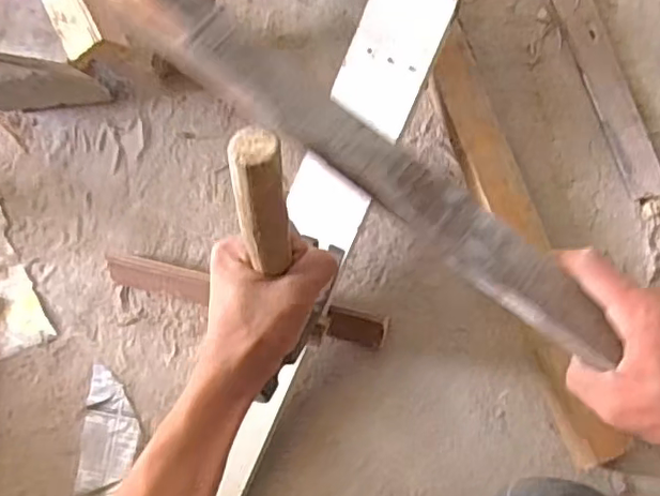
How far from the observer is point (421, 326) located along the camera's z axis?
53.2cm

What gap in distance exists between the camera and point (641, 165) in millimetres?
491

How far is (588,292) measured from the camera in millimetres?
316

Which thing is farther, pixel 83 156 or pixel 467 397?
pixel 83 156

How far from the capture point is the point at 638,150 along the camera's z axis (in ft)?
1.613

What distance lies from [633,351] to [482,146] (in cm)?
25.2

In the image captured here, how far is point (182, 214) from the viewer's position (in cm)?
60.9

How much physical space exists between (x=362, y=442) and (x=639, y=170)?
0.337 metres

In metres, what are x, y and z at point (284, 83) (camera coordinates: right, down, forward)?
(-0.023, -0.087, 0.340)

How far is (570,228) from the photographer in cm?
51.2

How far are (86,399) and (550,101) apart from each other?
0.519 metres

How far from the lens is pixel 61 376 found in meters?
0.619

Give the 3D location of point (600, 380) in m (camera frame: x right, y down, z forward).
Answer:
(0.150, 0.073, 0.314)

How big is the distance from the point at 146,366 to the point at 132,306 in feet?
0.197

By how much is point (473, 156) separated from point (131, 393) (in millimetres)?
393

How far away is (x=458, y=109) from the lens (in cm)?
51.6

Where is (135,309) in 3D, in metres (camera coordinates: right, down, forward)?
(-0.187, 0.062, 0.606)

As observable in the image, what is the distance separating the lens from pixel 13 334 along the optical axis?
2.070 ft

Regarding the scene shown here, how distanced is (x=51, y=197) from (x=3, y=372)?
182mm

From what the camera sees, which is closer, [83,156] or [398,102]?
[398,102]
